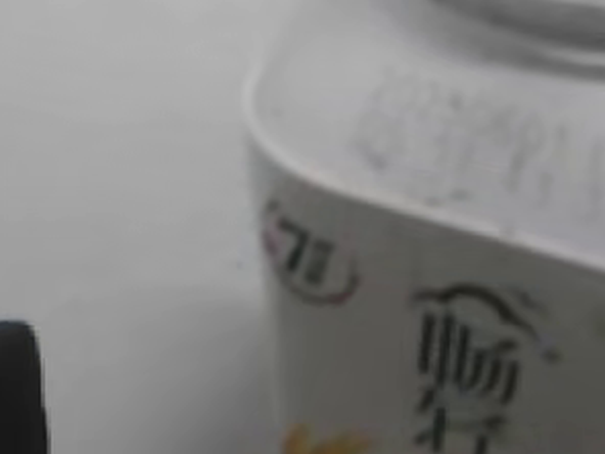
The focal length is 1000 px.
Could you estimate how much farther the spot at pixel 113,60 is from the camera than the spot at pixel 221,328 (meters)? Answer: About 0.053 m.
The spot at pixel 172,111 or the spot at pixel 346,446: which one is nearer the camera? Answer: The spot at pixel 346,446.
If I'm looking through this camera, how far away is the spot at pixel 356,254 (meters)? Answer: About 0.090 m.
From this vantage point, how far off is the spot at pixel 454,289 (meters)? Answer: About 0.087 m.
